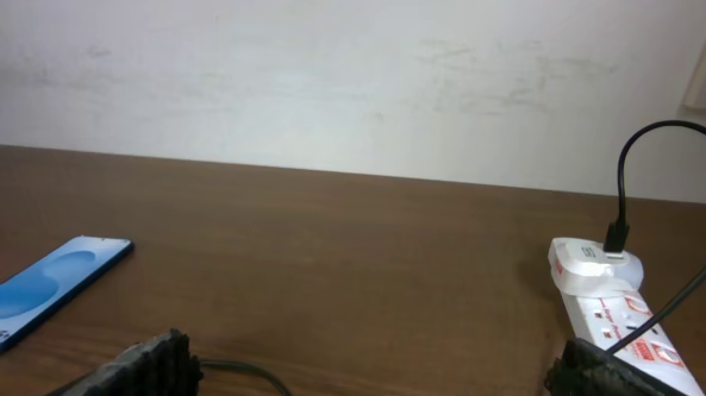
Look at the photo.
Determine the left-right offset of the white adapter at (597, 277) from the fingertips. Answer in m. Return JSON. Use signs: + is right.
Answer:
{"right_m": 0.190}
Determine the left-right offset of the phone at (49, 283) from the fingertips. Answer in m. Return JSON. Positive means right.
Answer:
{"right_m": -0.316}
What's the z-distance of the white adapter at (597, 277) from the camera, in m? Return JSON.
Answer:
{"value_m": 0.334}
